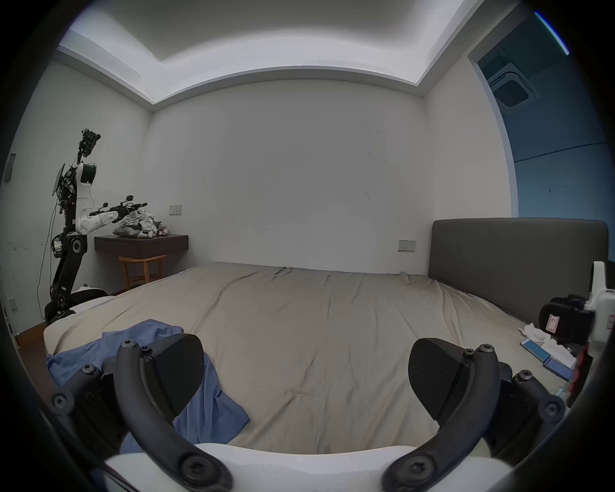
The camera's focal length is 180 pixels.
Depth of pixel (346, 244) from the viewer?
1.47m

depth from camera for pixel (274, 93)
1.33m

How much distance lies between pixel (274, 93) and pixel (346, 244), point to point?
1.60m

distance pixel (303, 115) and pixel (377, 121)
0.68m

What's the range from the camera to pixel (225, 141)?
1.40m

